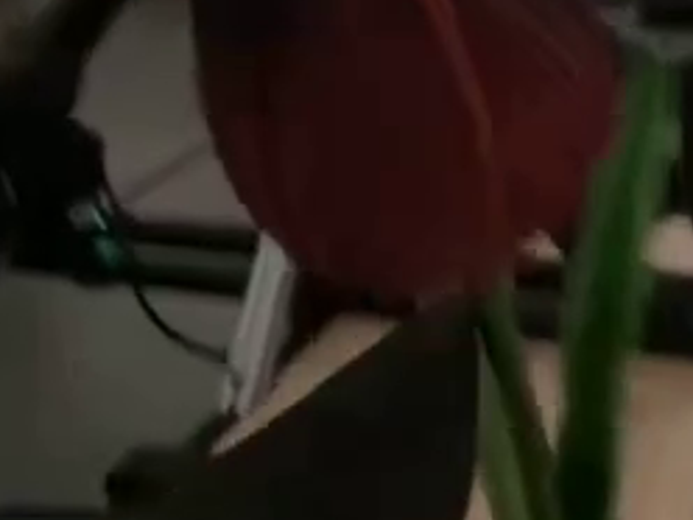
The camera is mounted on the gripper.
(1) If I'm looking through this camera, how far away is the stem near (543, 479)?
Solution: 0.134 meters
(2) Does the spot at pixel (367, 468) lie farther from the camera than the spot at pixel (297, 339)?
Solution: no
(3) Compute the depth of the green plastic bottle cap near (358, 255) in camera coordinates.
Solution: This image doesn't seem to have a green plastic bottle cap in it.
